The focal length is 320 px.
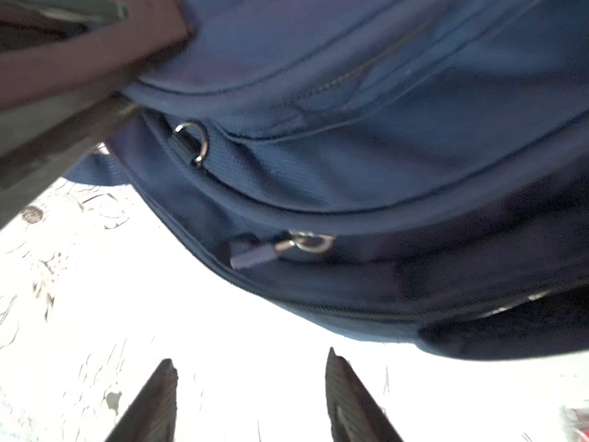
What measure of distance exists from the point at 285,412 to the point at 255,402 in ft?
0.068

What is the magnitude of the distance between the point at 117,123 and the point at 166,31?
0.026 metres

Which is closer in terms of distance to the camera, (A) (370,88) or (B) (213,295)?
(A) (370,88)

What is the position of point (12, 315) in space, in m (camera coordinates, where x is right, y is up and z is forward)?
(-0.235, -0.074, 0.245)

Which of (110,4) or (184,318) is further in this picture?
(184,318)

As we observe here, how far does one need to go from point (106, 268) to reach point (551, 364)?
285 mm

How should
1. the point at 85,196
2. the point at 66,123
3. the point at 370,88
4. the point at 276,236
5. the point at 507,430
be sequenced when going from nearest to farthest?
the point at 66,123, the point at 370,88, the point at 276,236, the point at 507,430, the point at 85,196

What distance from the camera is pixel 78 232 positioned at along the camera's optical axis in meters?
0.237

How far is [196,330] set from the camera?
0.743 feet

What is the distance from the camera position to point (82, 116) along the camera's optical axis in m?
0.070

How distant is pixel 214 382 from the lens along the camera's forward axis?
0.739 feet

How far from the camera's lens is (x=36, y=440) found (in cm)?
24.3

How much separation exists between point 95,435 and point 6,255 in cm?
15.4

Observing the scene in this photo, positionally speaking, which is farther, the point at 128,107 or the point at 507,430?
the point at 507,430

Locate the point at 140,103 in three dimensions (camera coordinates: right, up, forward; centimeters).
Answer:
(-4.0, 2.8, 7.7)

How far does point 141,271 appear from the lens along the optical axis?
0.231 meters

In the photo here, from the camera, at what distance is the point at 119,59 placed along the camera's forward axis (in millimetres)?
64

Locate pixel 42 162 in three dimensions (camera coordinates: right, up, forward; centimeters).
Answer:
(-5.8, 1.2, 6.6)

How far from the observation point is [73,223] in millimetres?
238

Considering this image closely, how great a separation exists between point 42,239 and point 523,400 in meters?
0.341

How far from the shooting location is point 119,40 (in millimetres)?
65

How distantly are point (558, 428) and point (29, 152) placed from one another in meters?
0.268

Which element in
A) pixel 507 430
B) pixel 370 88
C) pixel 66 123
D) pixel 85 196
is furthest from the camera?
pixel 85 196
